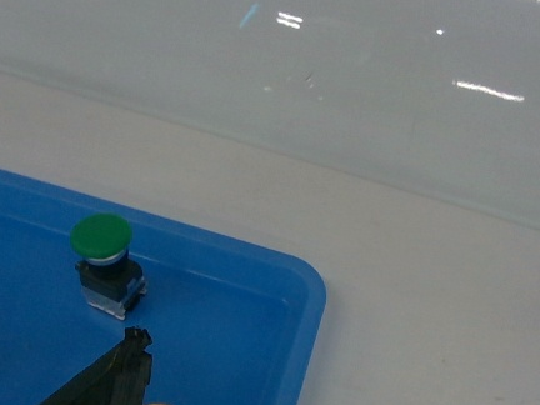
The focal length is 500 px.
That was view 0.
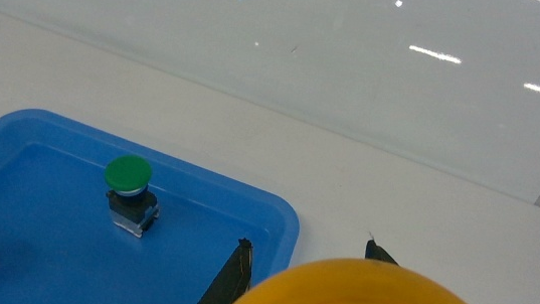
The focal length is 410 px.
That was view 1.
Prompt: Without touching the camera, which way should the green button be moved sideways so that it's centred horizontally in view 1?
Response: Right.

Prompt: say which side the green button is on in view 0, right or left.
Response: Left.

